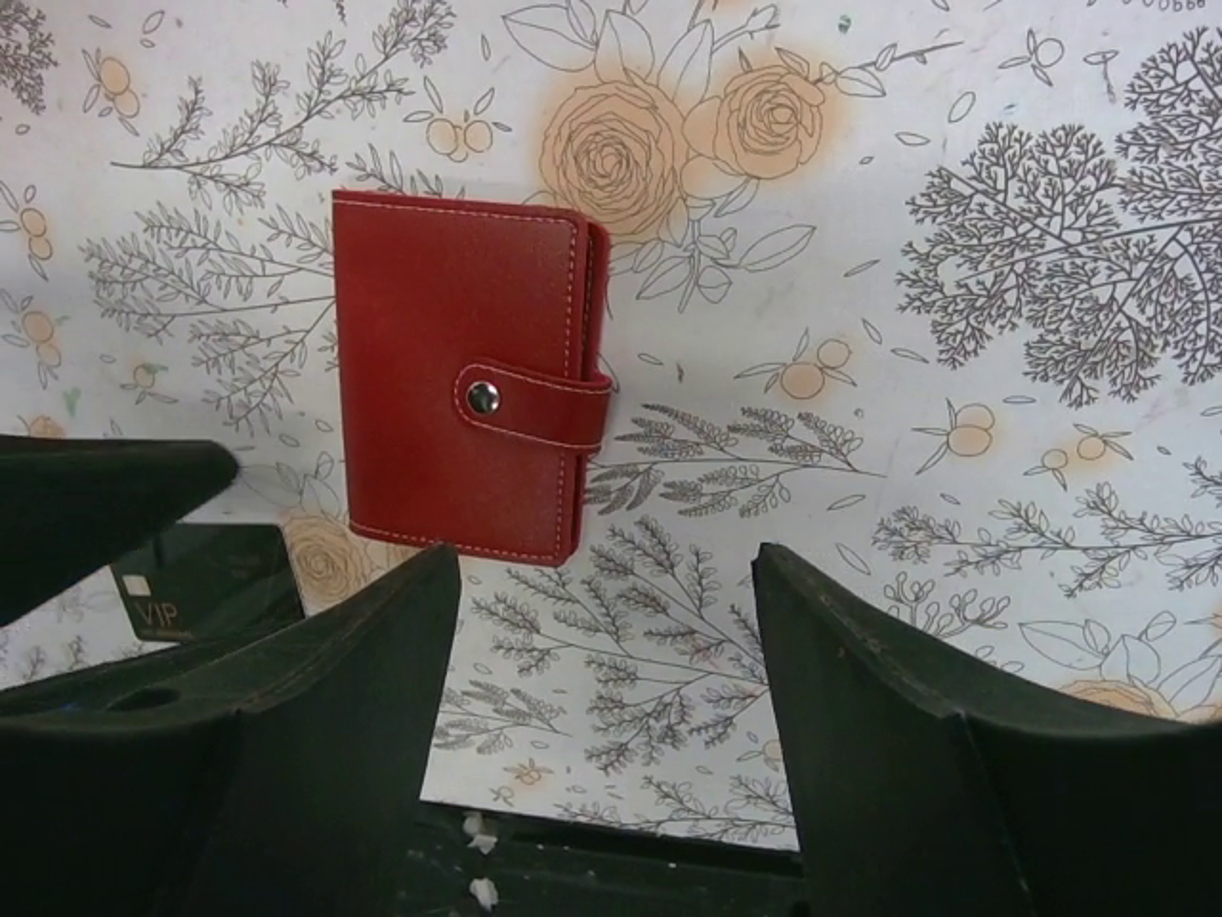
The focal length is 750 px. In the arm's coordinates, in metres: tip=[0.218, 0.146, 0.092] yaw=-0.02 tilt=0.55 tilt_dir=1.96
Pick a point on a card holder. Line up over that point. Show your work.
Card holder: at (468, 300)
Where the gripper would land: (672, 439)
Error right in the picture ~ -0.055 m
Error up in the picture ~ 0.041 m
Picture right, in the arm's axes = (cos(yaw), sin(yaw)) = (cos(-0.02), sin(-0.02)) = (1.000, -0.020)
Picture up, in the arm's axes = (-sin(yaw), cos(yaw)) = (0.020, 1.000)
Move = error right * picture right + error up * picture up = -0.055 * (1.000, -0.020) + 0.041 * (0.020, 1.000) = (-0.054, 0.042) m
New position = tip + move = (0.218, 0.146) + (-0.054, 0.042) = (0.164, 0.188) m
Length of the move = sqrt((-0.054)**2 + 0.042**2) = 0.068 m
Lined up before moving (within 0.02 m)? 0.068 >= 0.02, so no
